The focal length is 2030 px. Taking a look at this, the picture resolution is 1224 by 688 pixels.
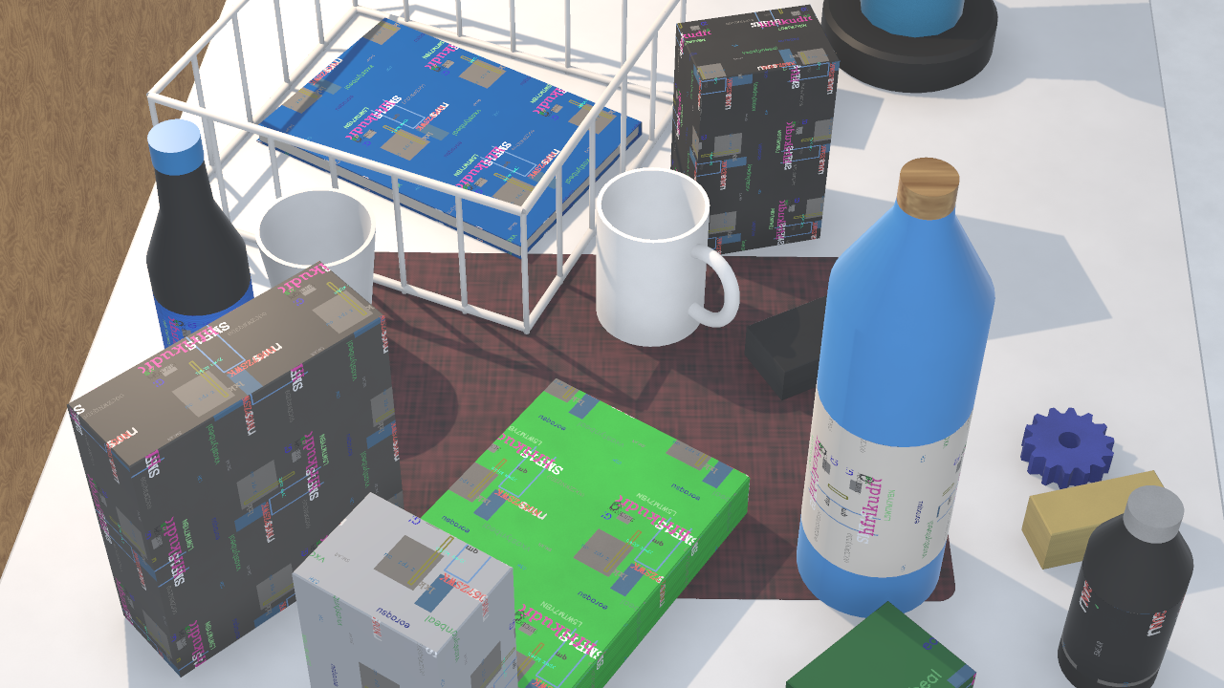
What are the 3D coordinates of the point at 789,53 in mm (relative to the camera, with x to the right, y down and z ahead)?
(117, -191, 1335)

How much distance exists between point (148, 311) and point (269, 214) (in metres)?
0.14

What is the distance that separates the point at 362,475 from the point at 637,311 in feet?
0.81

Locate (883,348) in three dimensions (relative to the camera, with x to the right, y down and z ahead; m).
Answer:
(0.141, 0.002, 1.052)

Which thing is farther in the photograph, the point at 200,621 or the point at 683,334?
the point at 683,334

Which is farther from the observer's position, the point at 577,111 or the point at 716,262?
the point at 577,111

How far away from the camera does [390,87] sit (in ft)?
5.05

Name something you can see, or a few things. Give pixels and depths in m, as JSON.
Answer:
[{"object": "box", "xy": [755, 123], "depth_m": 1.352}, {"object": "gear", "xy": [1067, 448], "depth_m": 1.286}]

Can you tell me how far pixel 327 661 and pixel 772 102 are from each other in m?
0.50

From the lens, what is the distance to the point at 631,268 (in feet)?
4.33

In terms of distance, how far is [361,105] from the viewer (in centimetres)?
152.5

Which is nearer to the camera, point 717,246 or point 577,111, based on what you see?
point 717,246

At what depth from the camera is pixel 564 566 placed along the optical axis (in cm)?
119.4

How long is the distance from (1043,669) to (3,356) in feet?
2.43

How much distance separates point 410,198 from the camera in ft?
4.78

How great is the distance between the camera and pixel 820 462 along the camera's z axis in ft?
3.77

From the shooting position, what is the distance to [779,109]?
1348mm

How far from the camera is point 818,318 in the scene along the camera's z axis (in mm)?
1349
